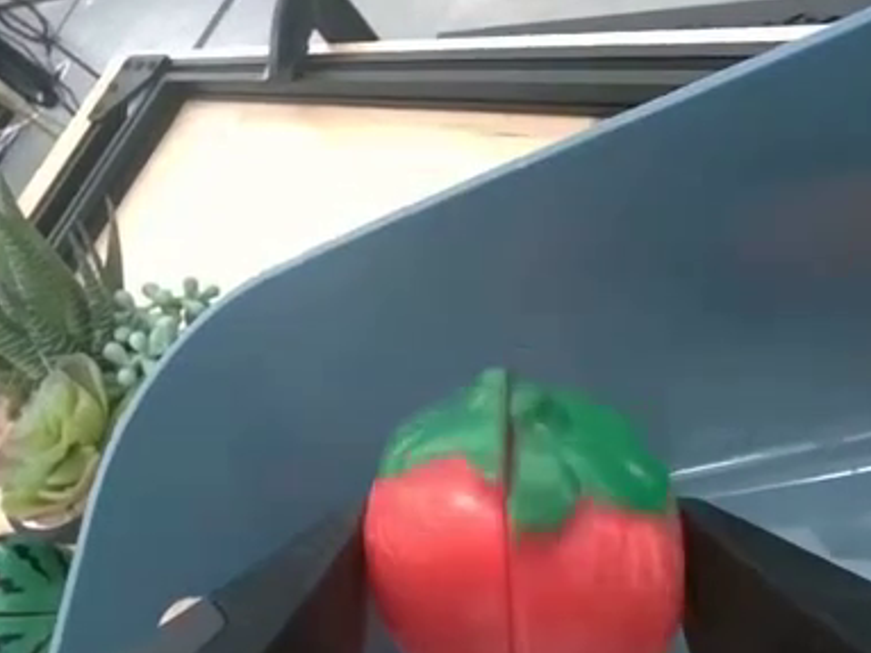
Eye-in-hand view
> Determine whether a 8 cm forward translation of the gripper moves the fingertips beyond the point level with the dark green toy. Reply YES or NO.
NO
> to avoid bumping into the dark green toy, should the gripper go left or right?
Right
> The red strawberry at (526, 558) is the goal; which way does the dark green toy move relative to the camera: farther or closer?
Closer
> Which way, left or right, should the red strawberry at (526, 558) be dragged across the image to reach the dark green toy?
Left
